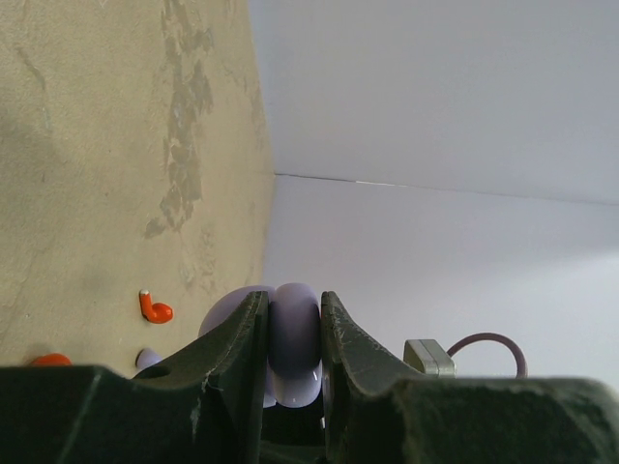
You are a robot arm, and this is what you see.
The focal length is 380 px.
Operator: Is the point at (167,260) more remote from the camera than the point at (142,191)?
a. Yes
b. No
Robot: a.
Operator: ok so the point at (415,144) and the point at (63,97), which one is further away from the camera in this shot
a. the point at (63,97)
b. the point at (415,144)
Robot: b.
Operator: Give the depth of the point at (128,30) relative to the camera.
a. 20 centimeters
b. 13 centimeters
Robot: a.
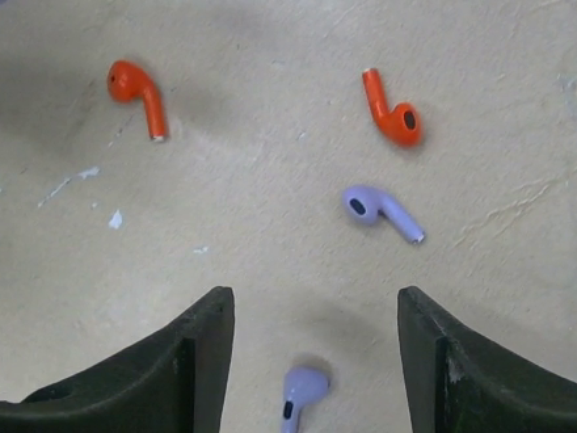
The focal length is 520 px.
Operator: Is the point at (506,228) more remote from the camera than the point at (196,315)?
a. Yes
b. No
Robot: a.
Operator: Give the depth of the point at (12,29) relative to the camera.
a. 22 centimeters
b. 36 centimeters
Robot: a.
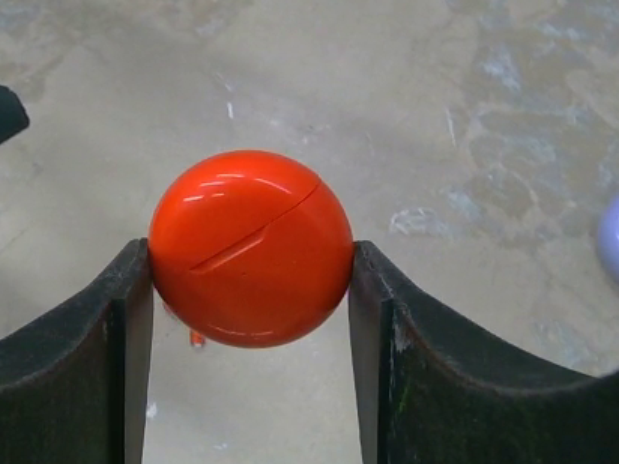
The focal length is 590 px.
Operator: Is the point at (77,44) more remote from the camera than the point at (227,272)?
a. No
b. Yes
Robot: b.
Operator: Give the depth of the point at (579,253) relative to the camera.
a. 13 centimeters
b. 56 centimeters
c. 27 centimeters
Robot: c.
